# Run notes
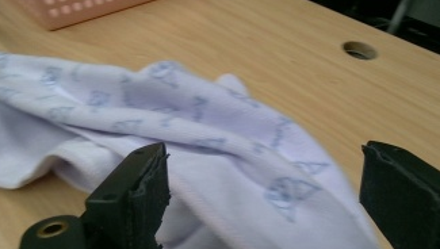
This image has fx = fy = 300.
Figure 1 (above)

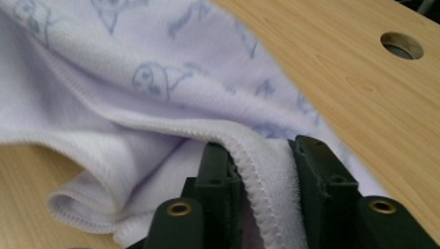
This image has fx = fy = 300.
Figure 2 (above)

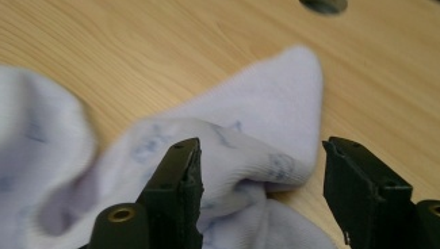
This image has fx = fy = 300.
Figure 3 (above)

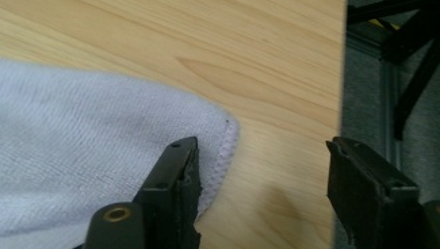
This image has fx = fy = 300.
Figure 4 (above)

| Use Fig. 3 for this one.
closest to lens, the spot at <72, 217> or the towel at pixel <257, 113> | the spot at <72, 217> |
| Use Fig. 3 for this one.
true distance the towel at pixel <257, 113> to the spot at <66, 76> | 0.145 m |
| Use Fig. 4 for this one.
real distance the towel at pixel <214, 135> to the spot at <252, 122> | 0.034 m |
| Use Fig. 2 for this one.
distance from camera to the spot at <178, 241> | 0.058 m |
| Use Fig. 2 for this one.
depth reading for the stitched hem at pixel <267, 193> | 0.082 m |
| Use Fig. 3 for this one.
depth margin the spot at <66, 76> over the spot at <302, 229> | 0.063 m |
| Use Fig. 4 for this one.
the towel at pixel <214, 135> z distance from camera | 0.100 m |
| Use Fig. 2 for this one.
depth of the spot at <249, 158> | 0.089 m |
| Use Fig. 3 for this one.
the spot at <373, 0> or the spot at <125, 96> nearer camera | the spot at <125, 96> |
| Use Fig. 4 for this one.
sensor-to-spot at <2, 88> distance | 0.091 m |
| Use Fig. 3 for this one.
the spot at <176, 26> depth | 0.260 m |
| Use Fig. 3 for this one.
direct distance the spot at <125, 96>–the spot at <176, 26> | 0.082 m |
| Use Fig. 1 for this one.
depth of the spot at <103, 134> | 0.221 m |
